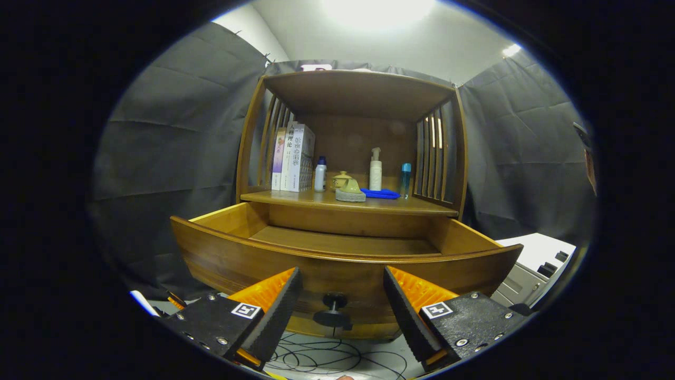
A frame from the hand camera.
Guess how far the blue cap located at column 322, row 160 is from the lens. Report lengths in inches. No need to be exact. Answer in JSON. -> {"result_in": 23}
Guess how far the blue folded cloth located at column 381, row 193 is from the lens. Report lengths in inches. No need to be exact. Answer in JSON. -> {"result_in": 21}
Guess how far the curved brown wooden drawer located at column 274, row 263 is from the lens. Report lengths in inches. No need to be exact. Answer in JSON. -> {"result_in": 6}
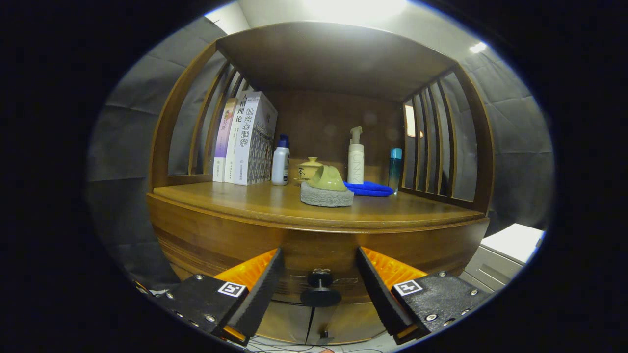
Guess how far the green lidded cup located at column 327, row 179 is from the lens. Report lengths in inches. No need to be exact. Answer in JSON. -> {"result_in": 9}
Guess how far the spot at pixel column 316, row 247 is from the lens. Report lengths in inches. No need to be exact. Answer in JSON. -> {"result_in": 6}
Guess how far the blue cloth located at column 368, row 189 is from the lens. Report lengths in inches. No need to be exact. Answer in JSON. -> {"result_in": 13}
